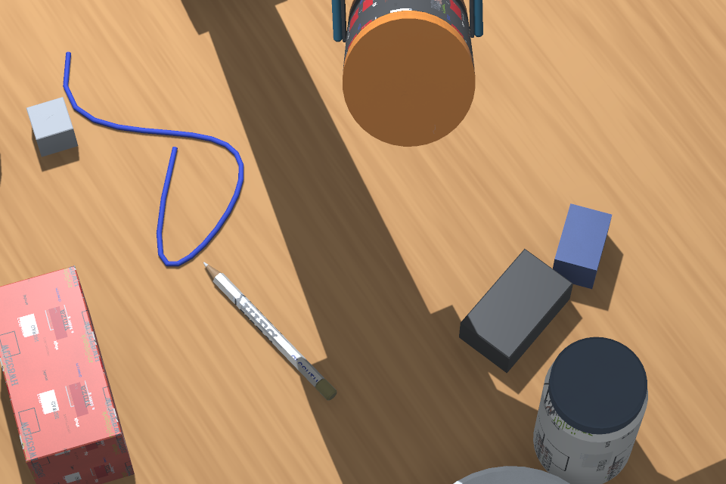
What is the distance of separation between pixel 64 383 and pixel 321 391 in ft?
0.574

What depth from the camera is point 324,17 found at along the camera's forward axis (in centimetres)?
149.3

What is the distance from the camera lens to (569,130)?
1.453 metres

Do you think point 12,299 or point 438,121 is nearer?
point 438,121

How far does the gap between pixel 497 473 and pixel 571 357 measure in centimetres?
10.8

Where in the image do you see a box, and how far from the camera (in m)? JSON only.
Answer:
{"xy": [60, 383], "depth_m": 1.292}

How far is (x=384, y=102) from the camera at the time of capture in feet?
3.211

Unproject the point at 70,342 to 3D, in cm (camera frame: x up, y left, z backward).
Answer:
(-6.3, 18.4, -130.3)

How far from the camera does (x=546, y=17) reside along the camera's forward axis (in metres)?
1.492

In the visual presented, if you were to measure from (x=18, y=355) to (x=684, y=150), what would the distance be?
0.484 m

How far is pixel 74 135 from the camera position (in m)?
1.435

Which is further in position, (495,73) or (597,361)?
(495,73)

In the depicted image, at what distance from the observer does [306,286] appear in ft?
4.606

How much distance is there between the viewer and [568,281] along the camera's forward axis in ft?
4.511

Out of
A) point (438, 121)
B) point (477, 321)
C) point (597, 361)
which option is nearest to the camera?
point (438, 121)

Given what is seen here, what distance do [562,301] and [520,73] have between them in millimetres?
185

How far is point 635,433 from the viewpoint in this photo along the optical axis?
4.215 feet

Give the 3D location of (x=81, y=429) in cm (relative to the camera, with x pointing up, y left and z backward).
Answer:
(-11.5, 17.4, -127.9)
